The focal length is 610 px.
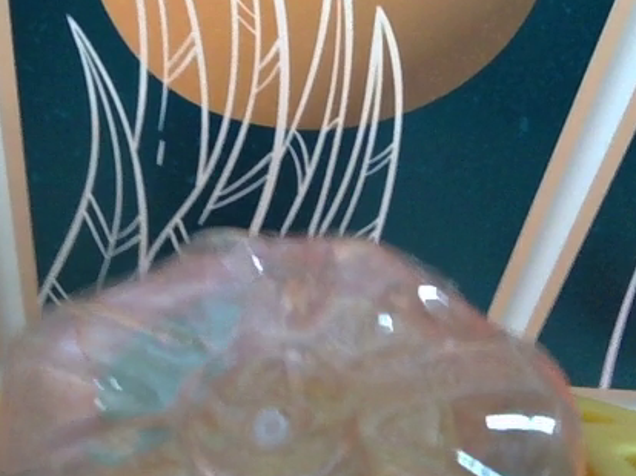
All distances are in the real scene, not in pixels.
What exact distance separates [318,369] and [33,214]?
333 mm

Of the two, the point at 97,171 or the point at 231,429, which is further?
the point at 97,171

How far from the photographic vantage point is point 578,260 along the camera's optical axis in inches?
16.39

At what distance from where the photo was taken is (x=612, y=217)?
1.304ft

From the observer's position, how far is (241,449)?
6.9 centimetres

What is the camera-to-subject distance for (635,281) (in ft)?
1.42

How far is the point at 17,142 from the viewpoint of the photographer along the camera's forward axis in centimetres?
33.0

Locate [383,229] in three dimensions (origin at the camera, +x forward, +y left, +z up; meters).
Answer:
(0.388, -0.041, 0.006)

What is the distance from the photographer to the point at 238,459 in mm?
69

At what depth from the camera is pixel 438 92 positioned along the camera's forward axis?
336mm

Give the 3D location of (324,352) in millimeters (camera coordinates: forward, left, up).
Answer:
(80, -1, -15)

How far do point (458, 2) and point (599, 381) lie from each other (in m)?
0.33

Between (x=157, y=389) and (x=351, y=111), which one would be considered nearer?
(x=157, y=389)

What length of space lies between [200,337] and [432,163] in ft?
0.98

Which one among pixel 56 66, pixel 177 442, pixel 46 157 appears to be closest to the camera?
pixel 177 442

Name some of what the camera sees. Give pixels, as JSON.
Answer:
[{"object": "clear pinkish bottle", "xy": [277, 404]}]

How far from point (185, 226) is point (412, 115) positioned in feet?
0.50

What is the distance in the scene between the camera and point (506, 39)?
321mm
